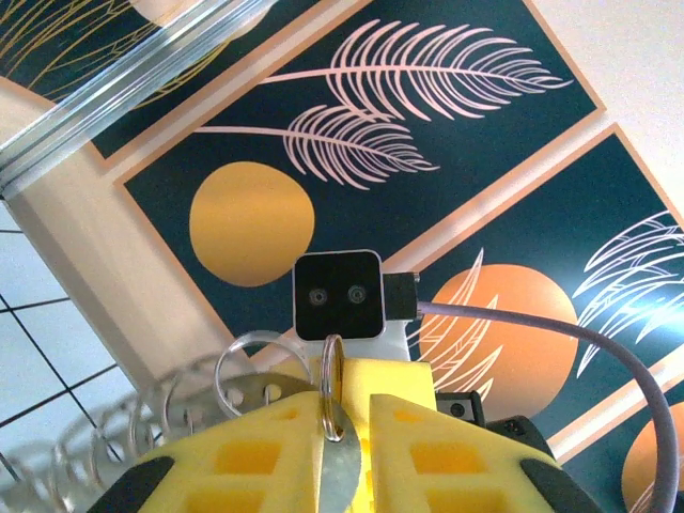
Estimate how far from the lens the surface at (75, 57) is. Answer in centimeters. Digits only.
50.9
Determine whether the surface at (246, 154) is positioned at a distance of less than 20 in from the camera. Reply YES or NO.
NO
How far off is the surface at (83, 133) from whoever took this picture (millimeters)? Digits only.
589
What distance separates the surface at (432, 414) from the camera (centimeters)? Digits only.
7.9
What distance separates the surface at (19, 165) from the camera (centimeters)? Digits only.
57.6
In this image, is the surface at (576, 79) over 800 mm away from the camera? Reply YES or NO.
NO
